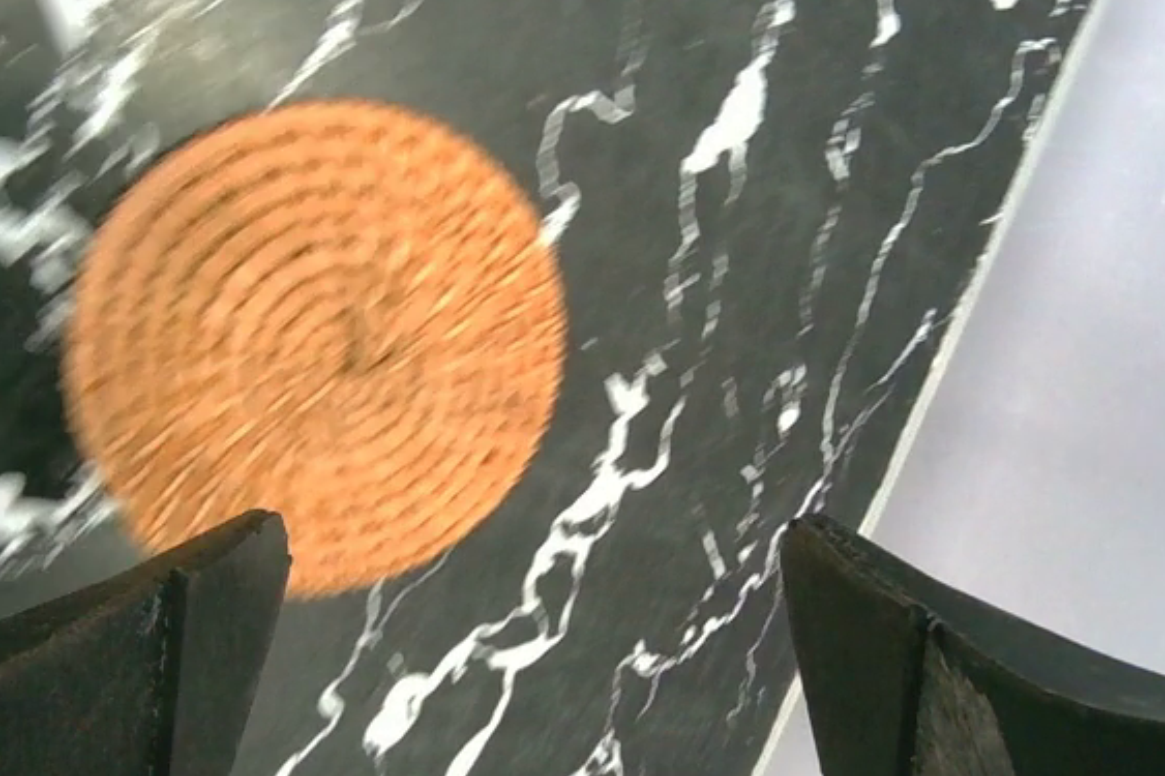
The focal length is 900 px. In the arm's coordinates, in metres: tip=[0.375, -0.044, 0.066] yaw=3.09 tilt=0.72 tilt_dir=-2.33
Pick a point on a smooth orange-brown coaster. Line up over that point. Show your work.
Smooth orange-brown coaster: at (319, 327)
Going straight down, the gripper lands at: (417, 440)
Error right in the image ≈ -0.018 m
Error up in the image ≈ 0.027 m
Image right, in the arm's axes = (cos(yaw), sin(yaw)) = (cos(3.09), sin(3.09)) = (-0.999, 0.052)
Image up, in the arm's axes = (-sin(yaw), cos(yaw)) = (-0.052, -0.999)
Move = error right × image right + error up × image up = -0.018 × (-0.999, 0.052) + 0.027 × (-0.052, -0.999) = (0.017, -0.028) m
New position = tip + move = (0.375, -0.044) + (0.017, -0.028) = (0.392, -0.072) m
Distance to move = √(0.017² + (-0.028)²) = 0.033 m
Lined up already (within 0.02 m)? 0.033 ≥ 0.02, so no
